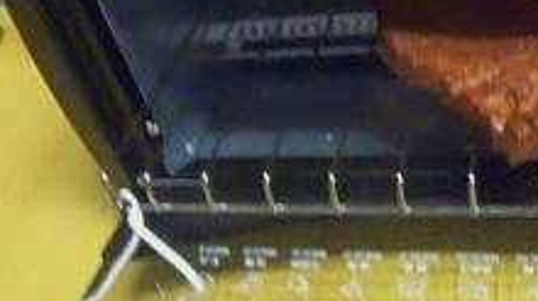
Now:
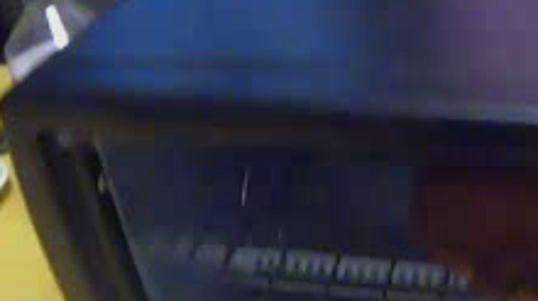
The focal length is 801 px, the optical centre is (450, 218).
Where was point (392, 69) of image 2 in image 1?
out of view
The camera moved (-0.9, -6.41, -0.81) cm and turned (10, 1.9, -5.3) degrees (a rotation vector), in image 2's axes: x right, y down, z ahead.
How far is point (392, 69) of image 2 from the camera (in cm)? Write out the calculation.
Match in image 1: out of view, so can't triangulate
Depth ≈ 21.2 cm
